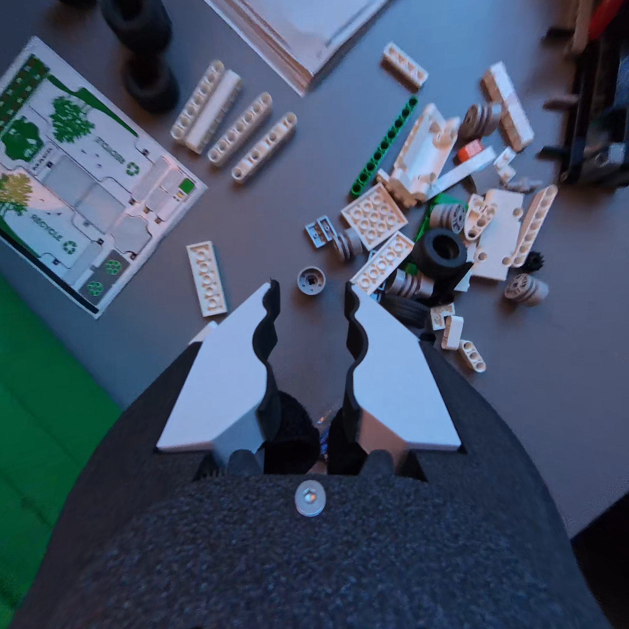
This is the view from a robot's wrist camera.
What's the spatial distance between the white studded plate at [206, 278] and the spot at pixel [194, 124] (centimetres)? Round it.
10 cm

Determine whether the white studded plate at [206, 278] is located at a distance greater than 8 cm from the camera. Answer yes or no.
yes

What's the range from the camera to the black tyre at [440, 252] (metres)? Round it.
0.16 m

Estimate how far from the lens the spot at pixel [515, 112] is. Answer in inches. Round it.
7 in

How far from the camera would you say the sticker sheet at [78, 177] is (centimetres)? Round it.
18 cm

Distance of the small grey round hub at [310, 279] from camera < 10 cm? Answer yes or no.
no

